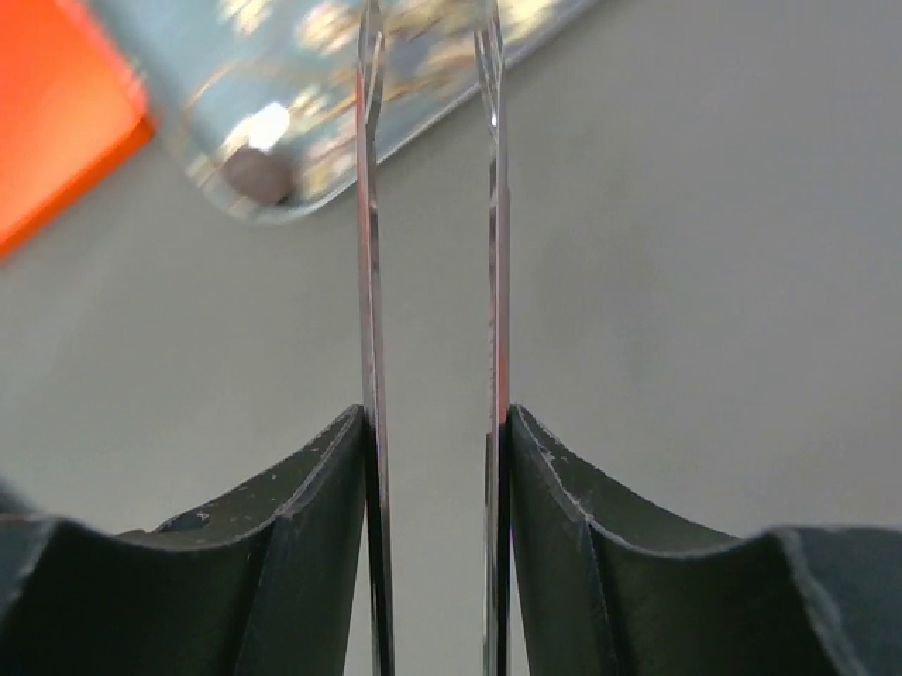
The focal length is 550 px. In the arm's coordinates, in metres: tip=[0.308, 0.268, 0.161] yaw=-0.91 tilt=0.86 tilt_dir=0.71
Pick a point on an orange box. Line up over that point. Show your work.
Orange box: at (73, 104)
Going straight down, the gripper lands at: (456, 377)
Error right in the image: about -0.206 m
Error up in the image: about 0.144 m
Image right, in the arm's axes = (cos(yaw), sin(yaw)) = (cos(-0.91), sin(-0.91)) = (0.614, -0.790)
Image up, in the arm's axes = (-sin(yaw), cos(yaw)) = (0.790, 0.614)
Move = error right * image right + error up * image up = -0.206 * (0.614, -0.790) + 0.144 * (0.790, 0.614) = (-0.013, 0.251) m
Target = tip + move = (0.308, 0.268) + (-0.013, 0.251) = (0.295, 0.519) m
Distance to move = sqrt((-0.013)^2 + 0.251^2) = 0.251 m
Already lined up (within 0.02 m)? 0.251 >= 0.02, so no
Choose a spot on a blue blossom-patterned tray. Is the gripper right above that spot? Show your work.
Blue blossom-patterned tray: at (240, 73)
Going straight down, the gripper lands at: (456, 377)
Error right in the image: about -0.113 m
Error up in the image: about 0.156 m
Image right, in the arm's axes = (cos(yaw), sin(yaw)) = (cos(-0.91), sin(-0.91)) = (0.614, -0.790)
Image up, in the arm's axes = (-sin(yaw), cos(yaw)) = (0.790, 0.614)
Move = error right * image right + error up * image up = -0.113 * (0.614, -0.790) + 0.156 * (0.790, 0.614) = (0.054, 0.185) m
Target = tip + move = (0.308, 0.268) + (0.054, 0.185) = (0.362, 0.453) m
Distance to move = sqrt(0.054^2 + 0.185^2) = 0.193 m
Lined up (within 0.02 m)? 0.193 >= 0.02, so no
